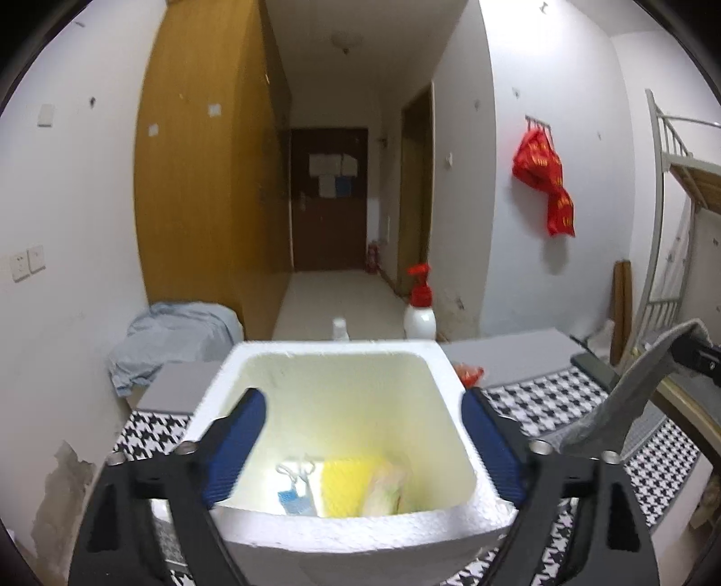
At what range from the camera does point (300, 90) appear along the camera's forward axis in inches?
106.72

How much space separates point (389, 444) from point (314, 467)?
85 millimetres

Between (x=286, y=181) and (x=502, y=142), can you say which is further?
(x=286, y=181)

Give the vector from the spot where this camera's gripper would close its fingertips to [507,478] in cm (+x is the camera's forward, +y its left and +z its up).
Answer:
(-6.8, -4.2, -1.3)

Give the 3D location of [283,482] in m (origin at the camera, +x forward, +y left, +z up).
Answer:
(0.240, 0.082, -0.174)

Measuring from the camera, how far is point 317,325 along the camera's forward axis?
7.665ft

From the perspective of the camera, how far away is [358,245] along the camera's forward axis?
3.810 m

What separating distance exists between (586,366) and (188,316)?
1.494m

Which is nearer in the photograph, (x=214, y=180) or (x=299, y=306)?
(x=214, y=180)

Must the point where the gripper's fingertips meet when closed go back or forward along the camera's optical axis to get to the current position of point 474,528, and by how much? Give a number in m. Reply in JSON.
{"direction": "back", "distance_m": 0.045}

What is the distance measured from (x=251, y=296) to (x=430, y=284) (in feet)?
4.330

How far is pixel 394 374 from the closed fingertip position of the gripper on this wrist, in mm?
105

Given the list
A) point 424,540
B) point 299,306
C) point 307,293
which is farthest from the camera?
point 307,293

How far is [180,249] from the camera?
1.147 metres

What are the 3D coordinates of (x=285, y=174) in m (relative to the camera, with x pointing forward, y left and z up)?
(2.906, 0.921, 1.648)

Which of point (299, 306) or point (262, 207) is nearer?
point (262, 207)

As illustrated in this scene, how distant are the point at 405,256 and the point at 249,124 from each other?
200.5 cm

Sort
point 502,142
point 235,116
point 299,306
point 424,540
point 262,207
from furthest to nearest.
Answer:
point 299,306
point 262,207
point 502,142
point 235,116
point 424,540

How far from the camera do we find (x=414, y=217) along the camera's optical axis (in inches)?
104.60

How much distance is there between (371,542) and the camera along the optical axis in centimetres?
8.3

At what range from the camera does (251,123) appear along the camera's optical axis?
125.3 cm

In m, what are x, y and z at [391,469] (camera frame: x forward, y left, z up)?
(0.246, -0.029, -0.155)

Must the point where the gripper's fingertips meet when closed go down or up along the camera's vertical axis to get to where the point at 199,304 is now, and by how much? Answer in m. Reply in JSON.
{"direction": "up", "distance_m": 0.079}

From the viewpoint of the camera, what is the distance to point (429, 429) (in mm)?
189

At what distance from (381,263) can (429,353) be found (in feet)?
11.334

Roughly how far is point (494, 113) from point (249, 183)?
55.80 inches

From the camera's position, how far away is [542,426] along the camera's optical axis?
1.058ft
